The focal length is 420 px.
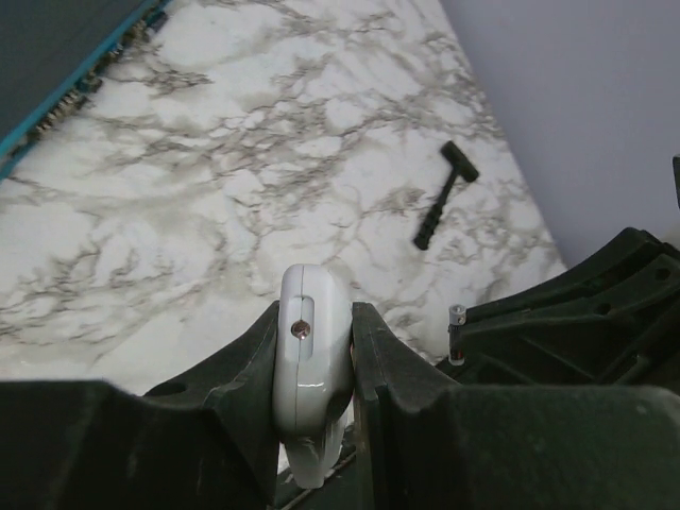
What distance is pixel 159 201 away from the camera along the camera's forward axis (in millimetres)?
361

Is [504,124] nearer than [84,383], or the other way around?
[84,383]

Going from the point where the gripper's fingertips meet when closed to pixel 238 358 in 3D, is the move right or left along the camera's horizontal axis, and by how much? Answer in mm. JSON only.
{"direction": "left", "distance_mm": 17}

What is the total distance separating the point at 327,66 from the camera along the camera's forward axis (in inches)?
21.54

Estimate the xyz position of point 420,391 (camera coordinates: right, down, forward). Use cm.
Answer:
(1.4, 2.3, 7.3)

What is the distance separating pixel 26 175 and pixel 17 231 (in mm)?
45

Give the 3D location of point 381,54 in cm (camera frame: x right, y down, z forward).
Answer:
(5.9, -31.2, 62.9)

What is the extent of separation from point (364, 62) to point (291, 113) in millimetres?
185

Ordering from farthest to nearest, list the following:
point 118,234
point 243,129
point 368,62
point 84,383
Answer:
1. point 368,62
2. point 243,129
3. point 118,234
4. point 84,383

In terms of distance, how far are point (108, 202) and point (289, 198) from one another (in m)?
0.172

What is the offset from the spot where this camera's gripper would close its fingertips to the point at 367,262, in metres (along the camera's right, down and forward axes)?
(0.034, -0.015, 0.329)

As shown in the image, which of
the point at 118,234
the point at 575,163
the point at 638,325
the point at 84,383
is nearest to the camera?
the point at 84,383

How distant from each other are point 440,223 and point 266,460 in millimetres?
520

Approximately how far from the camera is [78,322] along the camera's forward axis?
298 millimetres

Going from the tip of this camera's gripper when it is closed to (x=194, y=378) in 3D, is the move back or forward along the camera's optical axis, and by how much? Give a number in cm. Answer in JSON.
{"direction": "back", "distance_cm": 6.8}

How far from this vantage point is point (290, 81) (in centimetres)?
49.9

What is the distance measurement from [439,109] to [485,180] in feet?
0.451

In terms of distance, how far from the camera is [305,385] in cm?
10.4

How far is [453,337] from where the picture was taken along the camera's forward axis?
0.256m

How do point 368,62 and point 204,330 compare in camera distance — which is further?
point 368,62

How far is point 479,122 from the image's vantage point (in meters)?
0.743

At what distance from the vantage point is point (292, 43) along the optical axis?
0.522 meters

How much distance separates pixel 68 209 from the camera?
317 millimetres

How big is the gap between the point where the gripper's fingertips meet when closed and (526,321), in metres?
0.142

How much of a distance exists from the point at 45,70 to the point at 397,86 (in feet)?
1.514

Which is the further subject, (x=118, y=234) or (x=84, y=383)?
(x=118, y=234)

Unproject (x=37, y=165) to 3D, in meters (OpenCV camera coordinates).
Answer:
(-0.233, -0.072, 0.314)
